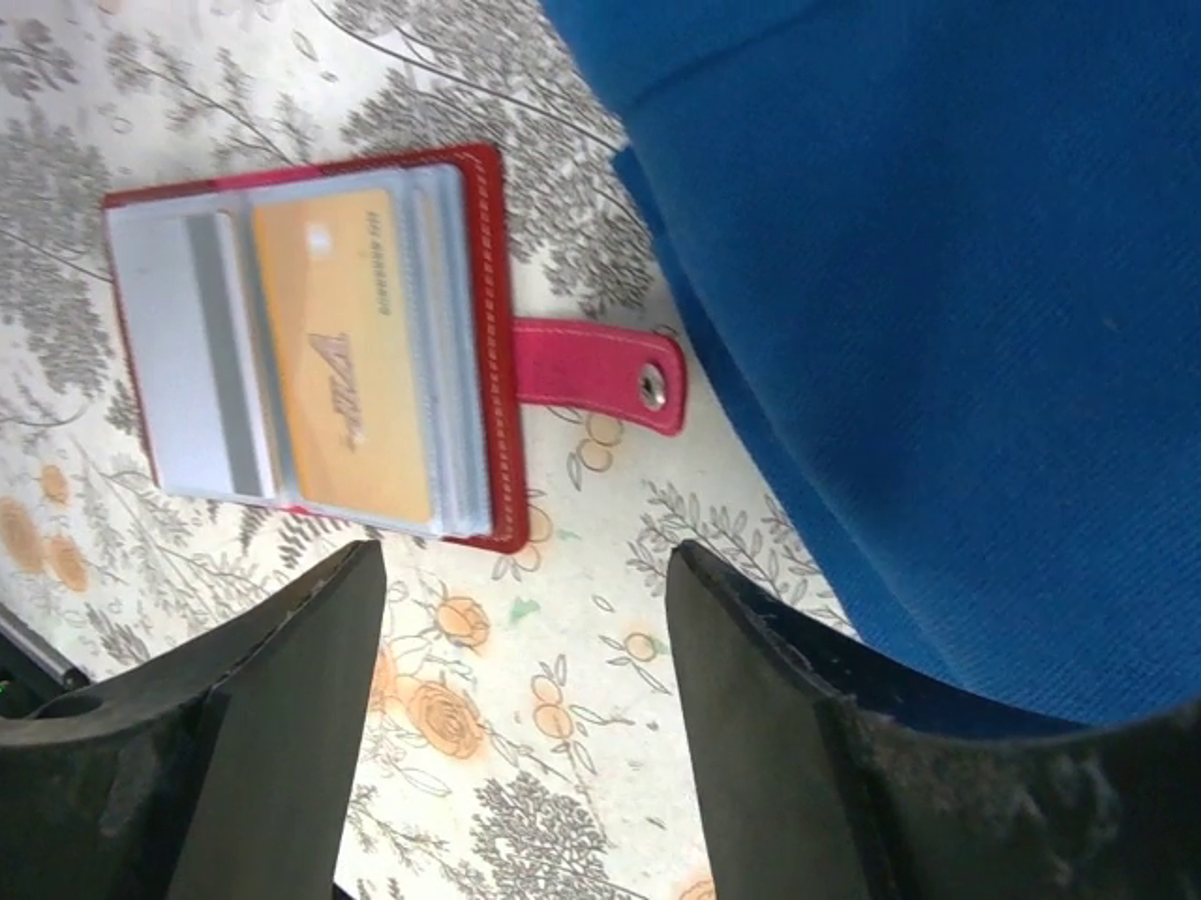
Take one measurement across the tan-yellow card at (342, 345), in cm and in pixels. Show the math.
Physical span ≈ 8.6 cm
Opposite edges: (321, 195), (367, 513)
Span in the image = √((367 − 321)² + (513 − 195)²) = 321 px
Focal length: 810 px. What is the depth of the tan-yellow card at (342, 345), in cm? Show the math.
Depth = focal length × physical span ÷ span in the image = 810 × 8.6 ÷ 321 = 21.7 cm
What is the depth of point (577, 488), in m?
0.21
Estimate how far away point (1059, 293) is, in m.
0.11
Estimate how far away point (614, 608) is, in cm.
21.1
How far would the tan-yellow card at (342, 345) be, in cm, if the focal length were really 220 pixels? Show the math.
Depth = focal length × physical span ÷ span in the image = 220 × 8.6 ÷ 321 = 5.9 cm
